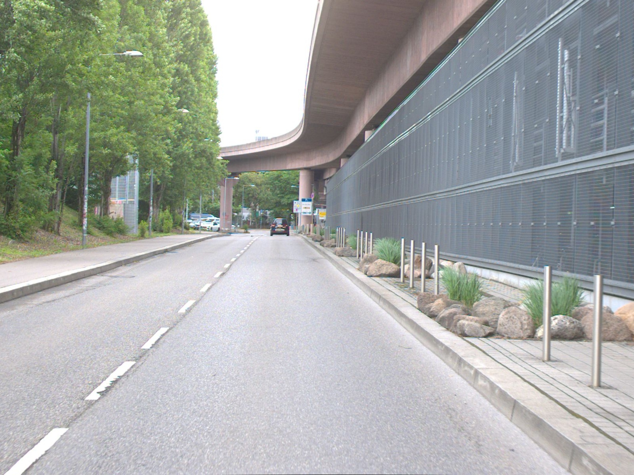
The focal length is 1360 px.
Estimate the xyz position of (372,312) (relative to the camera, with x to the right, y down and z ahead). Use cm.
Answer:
(90, 122, 2214)

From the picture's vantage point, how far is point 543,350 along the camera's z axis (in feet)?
47.4

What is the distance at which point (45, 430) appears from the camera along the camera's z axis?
9818 mm

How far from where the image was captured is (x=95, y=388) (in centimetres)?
1232

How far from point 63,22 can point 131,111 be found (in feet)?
103

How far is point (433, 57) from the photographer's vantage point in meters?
54.6

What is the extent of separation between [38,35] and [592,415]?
112 feet

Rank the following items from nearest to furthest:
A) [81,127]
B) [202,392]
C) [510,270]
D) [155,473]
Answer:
1. [155,473]
2. [202,392]
3. [510,270]
4. [81,127]

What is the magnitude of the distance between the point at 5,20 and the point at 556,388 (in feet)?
110

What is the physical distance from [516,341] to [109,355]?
15.1 ft

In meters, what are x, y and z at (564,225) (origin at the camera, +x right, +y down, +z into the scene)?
(4.23, -0.21, 23.24)

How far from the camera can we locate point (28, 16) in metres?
39.1

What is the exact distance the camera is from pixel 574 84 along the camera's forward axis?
22603 millimetres

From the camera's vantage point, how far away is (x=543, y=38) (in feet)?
84.0

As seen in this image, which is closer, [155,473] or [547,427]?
[155,473]

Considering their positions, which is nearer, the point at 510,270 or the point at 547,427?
the point at 547,427

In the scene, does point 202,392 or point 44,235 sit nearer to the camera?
point 202,392

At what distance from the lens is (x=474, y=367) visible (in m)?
12.8

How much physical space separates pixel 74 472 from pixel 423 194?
41.8 metres

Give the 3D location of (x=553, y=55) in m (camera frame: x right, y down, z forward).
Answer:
(4.28, -3.28, 24.52)

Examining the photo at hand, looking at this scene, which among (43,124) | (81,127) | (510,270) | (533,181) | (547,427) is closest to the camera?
(547,427)

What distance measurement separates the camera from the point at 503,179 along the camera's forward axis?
30267 mm

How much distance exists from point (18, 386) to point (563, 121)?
13537 mm
